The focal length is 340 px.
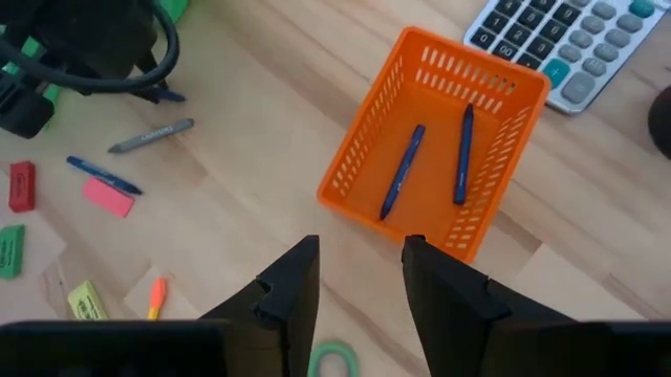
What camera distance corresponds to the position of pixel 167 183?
1.041 ft

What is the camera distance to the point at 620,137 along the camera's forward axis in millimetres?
279

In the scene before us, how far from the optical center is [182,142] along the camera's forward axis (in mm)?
324

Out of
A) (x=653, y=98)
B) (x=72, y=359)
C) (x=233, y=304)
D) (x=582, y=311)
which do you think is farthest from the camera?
(x=653, y=98)

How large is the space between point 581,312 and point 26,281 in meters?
0.479

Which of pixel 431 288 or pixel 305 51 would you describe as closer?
pixel 431 288

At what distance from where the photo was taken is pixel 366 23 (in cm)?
32.7

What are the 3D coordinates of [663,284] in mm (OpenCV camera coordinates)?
(249, 70, 254)

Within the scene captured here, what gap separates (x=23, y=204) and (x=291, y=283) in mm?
383

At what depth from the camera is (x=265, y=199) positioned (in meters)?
0.303

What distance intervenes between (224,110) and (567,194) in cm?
31.0

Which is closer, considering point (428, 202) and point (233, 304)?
point (233, 304)

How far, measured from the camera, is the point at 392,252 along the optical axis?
281mm

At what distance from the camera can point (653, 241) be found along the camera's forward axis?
261 millimetres

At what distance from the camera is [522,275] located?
266mm

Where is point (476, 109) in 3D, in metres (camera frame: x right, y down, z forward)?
(0.124, -0.071, 0.293)

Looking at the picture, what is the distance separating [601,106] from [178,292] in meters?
0.396

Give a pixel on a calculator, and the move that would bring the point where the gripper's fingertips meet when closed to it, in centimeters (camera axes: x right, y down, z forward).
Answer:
(563, 47), offset (18.1, -13.8, 17.0)
